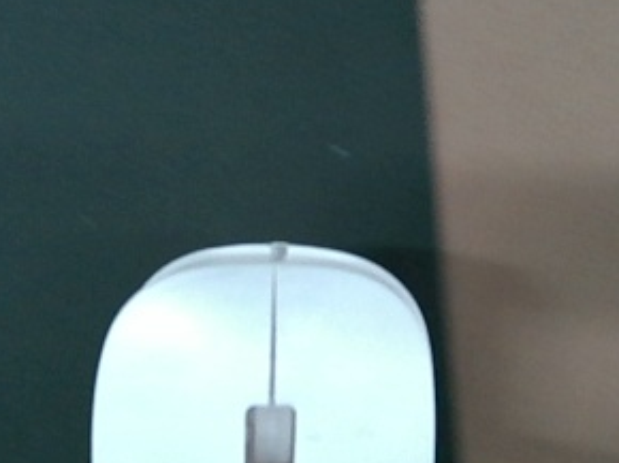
Operator: Tell me the distance from the viewpoint to the white mouse @ (x=267, y=446). I need it in centimeters. Tell me briefly.
Robot: Depth: 13.6 centimeters.
Operator: Estimate the camera's range to the surface at (x=594, y=265). I need it in centimeters. Tell me briefly.
Robot: The depth is 17.5 centimeters.
Operator: Is the surface at (x=225, y=295) less than 30 centimeters out from the lens? (Y/N)
Robot: Y.
Operator: Could you tell me how far apart the surface at (x=355, y=314) and the white mouse @ (x=267, y=446) really are, in centimeters? Tell me briefly.
Robot: 2.6 centimeters
Operator: Measure the straight-line distance from the surface at (x=84, y=312) to the surface at (x=351, y=461). I need it in centimeters. Tell me briefly.
Robot: That's roughly 8.3 centimeters.
Operator: The surface at (x=351, y=461) vs the surface at (x=1, y=265): is the first one nearer the camera? (Y/N)
Robot: Y.
Operator: Tell me the distance between the camera and the surface at (x=472, y=163). I need it in centimeters. Tell me briefly.
Robot: Roughly 17.7 centimeters from the viewpoint.
Operator: From the surface at (x=594, y=265), how far is the surface at (x=225, y=295), in centimeters? Tell me briefly.
Robot: That's roughly 8.5 centimeters.
